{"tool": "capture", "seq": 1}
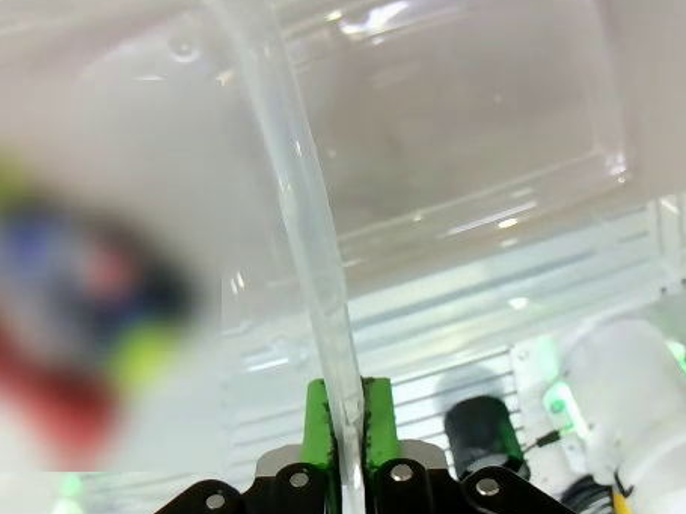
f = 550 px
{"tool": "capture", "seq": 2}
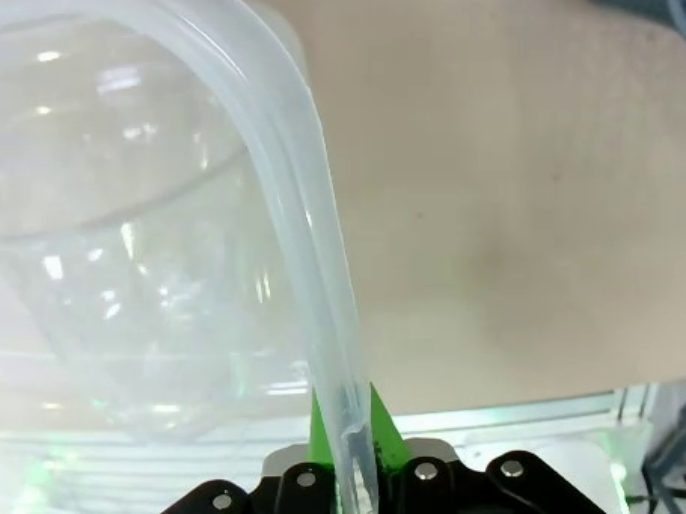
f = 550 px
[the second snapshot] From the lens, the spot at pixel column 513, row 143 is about 304 mm away.
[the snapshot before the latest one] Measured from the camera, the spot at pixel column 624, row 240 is 367 mm away.
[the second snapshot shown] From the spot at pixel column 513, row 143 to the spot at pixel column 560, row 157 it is 31 mm.
